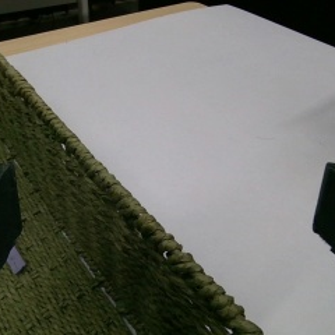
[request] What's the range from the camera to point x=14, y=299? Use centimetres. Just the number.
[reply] 19.1
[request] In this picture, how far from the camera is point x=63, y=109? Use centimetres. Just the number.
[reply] 34.6
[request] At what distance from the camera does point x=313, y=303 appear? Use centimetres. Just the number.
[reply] 22.6
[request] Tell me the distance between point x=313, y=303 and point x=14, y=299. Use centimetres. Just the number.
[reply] 20.9
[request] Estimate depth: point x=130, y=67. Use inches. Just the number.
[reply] 17.1
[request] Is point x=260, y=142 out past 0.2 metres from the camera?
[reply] Yep.
